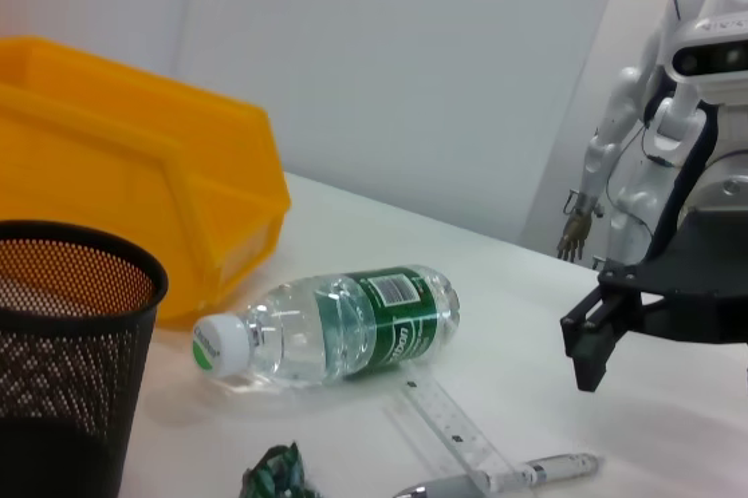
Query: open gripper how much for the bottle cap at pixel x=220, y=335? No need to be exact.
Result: 3cm, roughly.
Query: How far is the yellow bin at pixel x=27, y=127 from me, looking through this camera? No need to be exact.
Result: I'd say 45cm.
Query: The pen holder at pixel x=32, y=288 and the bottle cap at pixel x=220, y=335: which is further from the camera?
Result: The bottle cap is further away.
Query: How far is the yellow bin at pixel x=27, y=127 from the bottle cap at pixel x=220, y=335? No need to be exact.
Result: Roughly 16cm.
